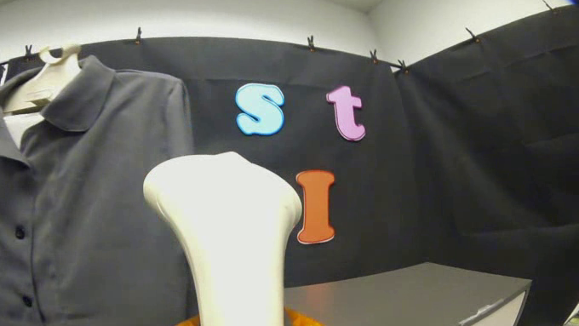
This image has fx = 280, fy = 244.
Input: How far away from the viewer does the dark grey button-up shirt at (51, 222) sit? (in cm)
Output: Roughly 22.0 centimetres
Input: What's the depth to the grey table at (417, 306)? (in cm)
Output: Roughly 36.9 centimetres
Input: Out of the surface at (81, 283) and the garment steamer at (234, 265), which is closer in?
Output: The garment steamer at (234, 265)
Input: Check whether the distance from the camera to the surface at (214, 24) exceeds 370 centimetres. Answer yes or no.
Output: No
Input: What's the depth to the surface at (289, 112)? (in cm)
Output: Roughly 114.7 centimetres
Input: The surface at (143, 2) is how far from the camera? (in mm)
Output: Roughly 1577 millimetres
